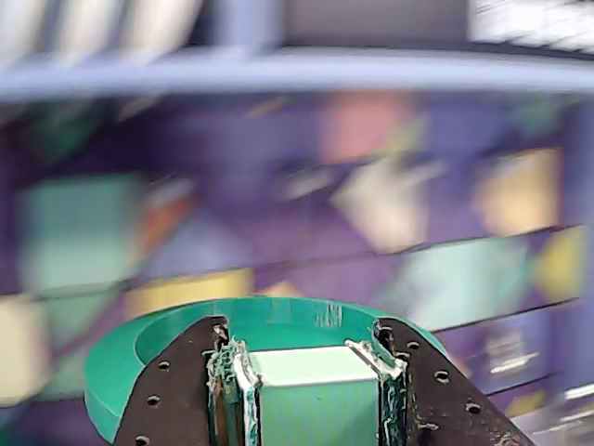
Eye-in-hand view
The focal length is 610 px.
Out of the surface at (478, 256) and the surface at (193, 278), closest to the camera is the surface at (193, 278).
The estimated depth of the surface at (119, 255) from the camera is 278 millimeters.
The image puts the surface at (91, 314) at a depth of 276 millimeters.
By my estimate, the surface at (554, 403) is 419 millimeters from the camera.
The surface at (199, 232) sits 293 millimeters from the camera.
The depth of the surface at (316, 107) is 307 millimeters.
The direct distance between the surface at (193, 278) and the surface at (478, 256) works out to 176 millimeters.
